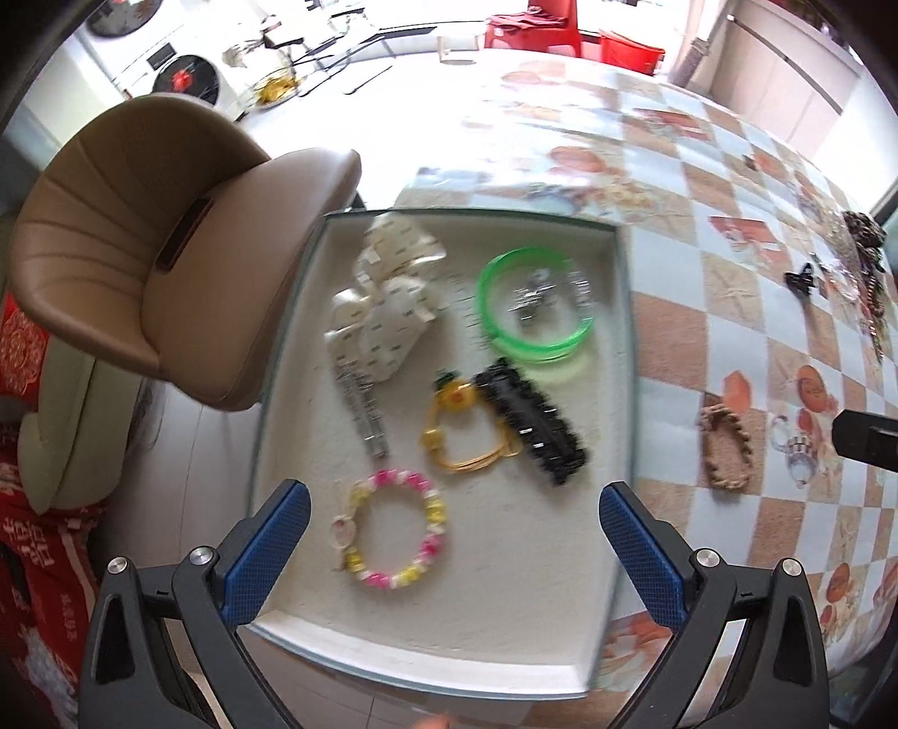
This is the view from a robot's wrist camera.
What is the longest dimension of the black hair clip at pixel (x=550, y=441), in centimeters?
Around 8.0 centimeters
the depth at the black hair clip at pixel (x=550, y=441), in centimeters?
Around 18.6 centimeters
